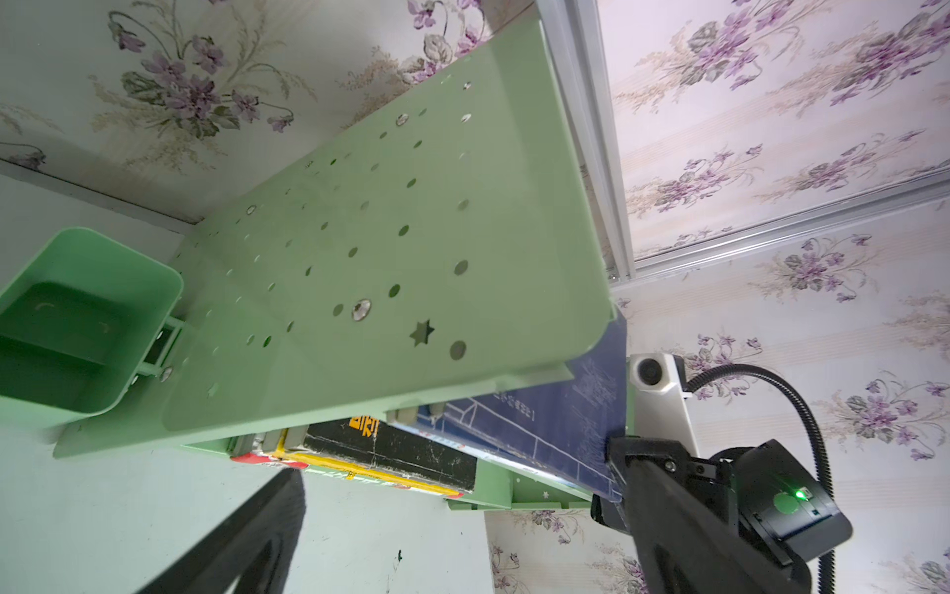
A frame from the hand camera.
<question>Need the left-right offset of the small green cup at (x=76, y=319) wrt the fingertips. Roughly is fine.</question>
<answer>left 280 millimetres</answer>
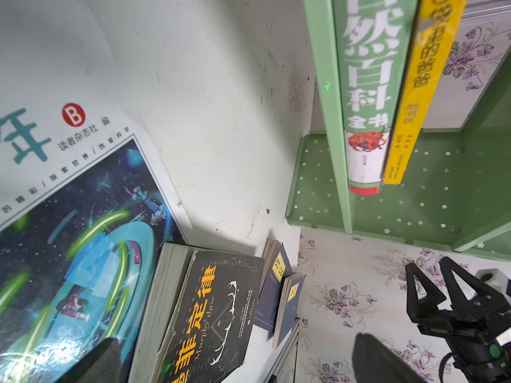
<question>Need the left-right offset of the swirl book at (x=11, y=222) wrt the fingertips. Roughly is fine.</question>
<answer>left 103 millimetres</answer>
